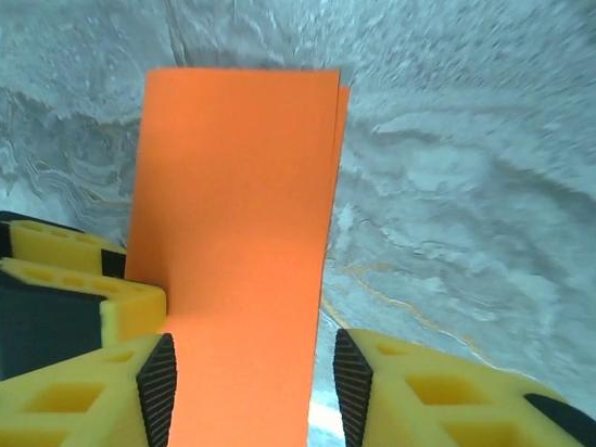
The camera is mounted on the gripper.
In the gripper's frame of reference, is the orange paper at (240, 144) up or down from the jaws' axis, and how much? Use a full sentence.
Viewed through the wrist-mounted camera, the orange paper is displaced vertically from the gripper's boresight by 0.017 m up.
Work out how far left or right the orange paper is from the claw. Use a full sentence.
Centering the tool tip on the orange paper calls for a sideways translation of 0.005 m left.
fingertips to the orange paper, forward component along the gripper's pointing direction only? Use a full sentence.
Moving straight along its axis, the tool tip reaches the level of the orange paper after 0.091 m.
